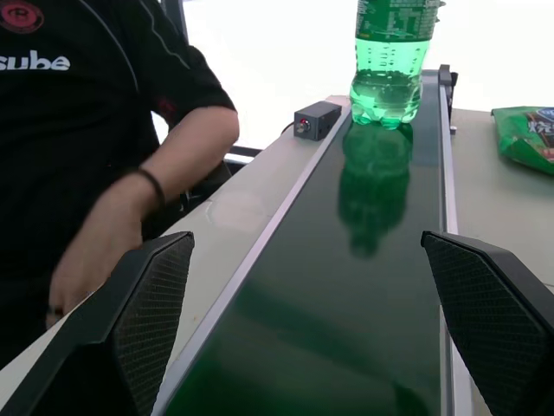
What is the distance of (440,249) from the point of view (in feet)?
0.307

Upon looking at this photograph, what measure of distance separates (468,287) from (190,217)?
28.6 centimetres

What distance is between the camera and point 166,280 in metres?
0.081

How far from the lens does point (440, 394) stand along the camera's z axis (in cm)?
10.4

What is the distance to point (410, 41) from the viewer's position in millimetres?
264

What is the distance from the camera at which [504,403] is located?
66mm

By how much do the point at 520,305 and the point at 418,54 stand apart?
26.3cm

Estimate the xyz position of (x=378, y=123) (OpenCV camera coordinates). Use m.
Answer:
(0.091, -0.077, 0.307)

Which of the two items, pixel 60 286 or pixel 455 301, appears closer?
pixel 455 301

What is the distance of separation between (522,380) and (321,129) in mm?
415

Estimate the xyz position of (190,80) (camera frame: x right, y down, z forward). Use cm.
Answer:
(-13.3, -19.8, 52.3)

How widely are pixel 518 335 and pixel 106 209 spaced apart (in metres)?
0.408

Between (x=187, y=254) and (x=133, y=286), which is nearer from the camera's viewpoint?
(x=133, y=286)

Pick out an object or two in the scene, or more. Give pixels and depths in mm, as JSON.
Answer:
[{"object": "bottle", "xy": [394, 61], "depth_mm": 277}]

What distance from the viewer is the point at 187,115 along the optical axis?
0.526 meters

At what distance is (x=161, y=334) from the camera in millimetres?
76

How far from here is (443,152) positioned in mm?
258

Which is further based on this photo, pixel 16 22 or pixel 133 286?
pixel 16 22
